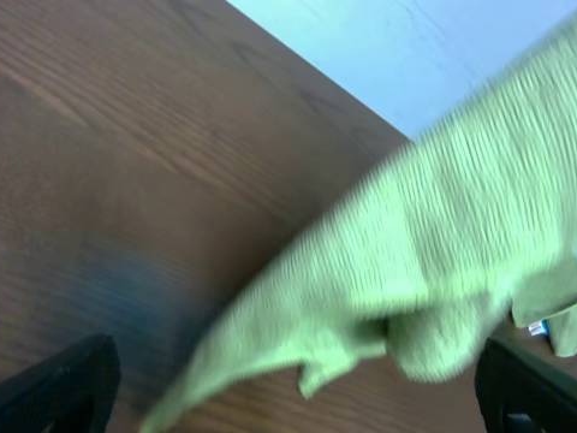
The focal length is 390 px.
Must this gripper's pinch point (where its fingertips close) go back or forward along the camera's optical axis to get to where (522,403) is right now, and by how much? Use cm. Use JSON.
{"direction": "back", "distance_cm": 1.9}

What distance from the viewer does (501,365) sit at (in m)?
0.084

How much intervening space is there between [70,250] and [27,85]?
13.3 cm

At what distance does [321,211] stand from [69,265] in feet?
0.834

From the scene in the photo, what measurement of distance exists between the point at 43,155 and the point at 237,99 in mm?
224

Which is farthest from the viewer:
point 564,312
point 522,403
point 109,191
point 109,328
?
point 564,312

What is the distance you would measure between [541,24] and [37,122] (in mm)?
695

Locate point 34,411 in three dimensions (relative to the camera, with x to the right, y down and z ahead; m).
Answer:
(-0.044, 0.034, 0.067)

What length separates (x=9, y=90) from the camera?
0.267m

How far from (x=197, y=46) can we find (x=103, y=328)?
33.5cm

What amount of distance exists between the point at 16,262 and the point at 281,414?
190mm

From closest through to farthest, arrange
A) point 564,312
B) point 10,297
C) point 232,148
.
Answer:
point 10,297
point 232,148
point 564,312

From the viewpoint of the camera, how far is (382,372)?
0.350m

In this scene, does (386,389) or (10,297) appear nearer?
(10,297)

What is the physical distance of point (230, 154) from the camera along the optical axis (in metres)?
0.377

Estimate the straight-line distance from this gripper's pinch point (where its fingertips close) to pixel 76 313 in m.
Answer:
0.175

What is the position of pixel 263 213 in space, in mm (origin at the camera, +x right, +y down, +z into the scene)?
(-23, -3, 362)

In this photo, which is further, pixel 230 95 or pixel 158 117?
pixel 230 95

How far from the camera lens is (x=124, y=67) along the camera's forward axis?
0.349 metres

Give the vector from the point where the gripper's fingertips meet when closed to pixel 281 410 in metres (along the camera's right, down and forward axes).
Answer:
(-0.005, 0.100, 0.173)

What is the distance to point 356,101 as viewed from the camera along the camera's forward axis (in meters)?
0.649

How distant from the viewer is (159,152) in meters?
0.323

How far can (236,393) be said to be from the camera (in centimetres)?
25.4

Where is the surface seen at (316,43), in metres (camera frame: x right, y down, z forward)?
(0.045, -0.272, 0.614)

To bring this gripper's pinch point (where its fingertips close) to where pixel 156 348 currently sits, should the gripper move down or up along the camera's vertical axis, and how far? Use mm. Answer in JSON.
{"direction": "down", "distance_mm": 47}

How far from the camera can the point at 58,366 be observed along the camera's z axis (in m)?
0.075

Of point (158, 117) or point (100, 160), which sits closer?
point (100, 160)
